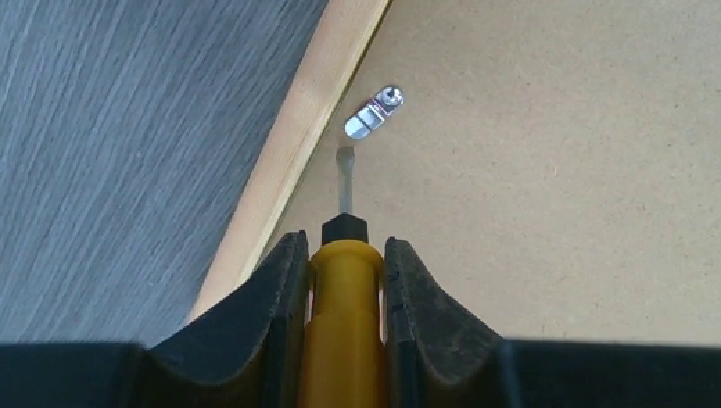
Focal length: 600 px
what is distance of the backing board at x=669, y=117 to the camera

17.4 cm

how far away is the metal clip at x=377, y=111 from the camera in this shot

18.7 cm

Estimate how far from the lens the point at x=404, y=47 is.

17.9 cm

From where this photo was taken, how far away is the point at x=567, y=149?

18.6 cm

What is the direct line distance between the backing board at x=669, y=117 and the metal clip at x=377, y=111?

8.6 cm

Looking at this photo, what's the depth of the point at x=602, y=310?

21.4 cm

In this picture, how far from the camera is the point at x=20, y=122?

23.3 cm

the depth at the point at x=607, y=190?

19.0 cm

